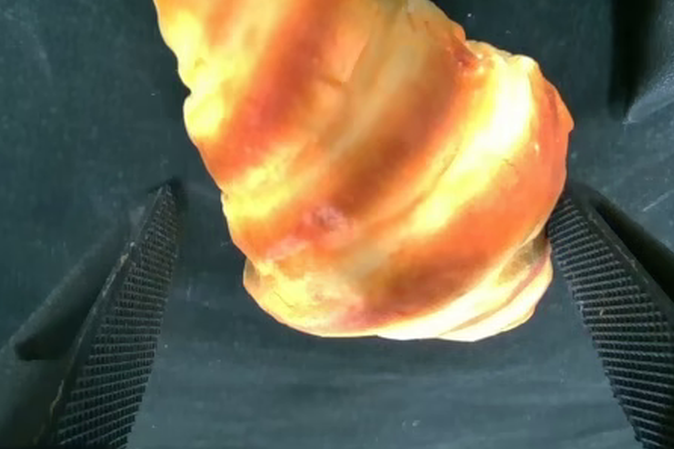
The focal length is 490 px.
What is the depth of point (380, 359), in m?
0.215
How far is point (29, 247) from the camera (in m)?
0.135
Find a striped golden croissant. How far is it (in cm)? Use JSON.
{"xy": [378, 130], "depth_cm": 8.5}
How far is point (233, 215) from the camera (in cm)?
10.3
